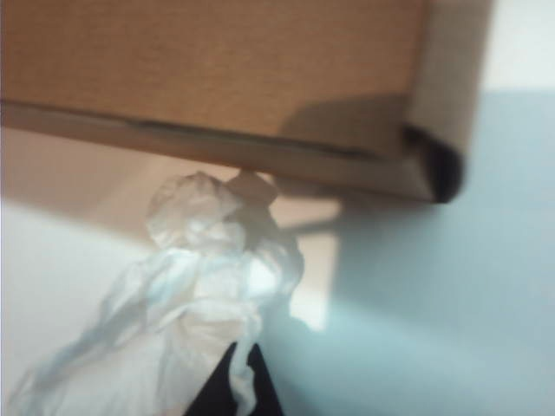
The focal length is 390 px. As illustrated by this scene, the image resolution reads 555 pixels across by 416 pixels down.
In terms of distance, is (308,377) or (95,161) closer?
(308,377)

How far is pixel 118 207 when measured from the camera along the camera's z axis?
5.37 inches

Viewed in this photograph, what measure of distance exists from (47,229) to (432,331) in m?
0.14

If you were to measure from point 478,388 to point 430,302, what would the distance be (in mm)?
21

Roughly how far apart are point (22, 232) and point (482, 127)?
16.4 cm

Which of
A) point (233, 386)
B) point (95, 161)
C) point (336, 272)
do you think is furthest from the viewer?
point (95, 161)

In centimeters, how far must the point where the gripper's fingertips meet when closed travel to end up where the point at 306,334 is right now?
1.9

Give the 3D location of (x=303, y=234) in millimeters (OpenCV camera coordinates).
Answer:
(6, 8, 108)

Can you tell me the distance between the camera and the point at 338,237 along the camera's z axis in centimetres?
10.5

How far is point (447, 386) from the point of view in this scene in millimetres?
92

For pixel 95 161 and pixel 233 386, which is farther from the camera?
pixel 95 161

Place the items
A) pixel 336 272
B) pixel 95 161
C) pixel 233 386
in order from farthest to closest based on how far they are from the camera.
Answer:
1. pixel 95 161
2. pixel 336 272
3. pixel 233 386

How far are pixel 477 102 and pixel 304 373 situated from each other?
0.08 m

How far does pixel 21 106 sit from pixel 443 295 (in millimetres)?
96

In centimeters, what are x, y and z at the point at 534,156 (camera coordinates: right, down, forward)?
(5.6, -1.1, 8.8)

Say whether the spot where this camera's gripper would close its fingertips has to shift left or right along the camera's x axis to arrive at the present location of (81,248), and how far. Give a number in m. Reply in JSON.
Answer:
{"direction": "left", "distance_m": 0.063}

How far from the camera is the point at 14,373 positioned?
0.503ft

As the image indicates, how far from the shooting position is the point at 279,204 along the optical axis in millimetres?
112

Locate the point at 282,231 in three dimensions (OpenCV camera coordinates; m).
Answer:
(0.000, 0.007, 0.111)

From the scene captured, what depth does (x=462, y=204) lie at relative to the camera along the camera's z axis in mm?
93

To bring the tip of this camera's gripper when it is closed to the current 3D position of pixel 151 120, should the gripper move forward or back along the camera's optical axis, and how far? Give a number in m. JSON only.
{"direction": "back", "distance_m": 0.038}

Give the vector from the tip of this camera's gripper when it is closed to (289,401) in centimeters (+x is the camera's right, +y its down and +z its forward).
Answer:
(1.1, 1.6, 1.2)

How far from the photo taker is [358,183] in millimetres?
89

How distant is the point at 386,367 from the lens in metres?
0.10

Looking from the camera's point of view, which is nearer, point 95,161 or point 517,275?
point 517,275

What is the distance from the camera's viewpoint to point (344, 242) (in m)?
0.10

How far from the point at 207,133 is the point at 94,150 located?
106 millimetres
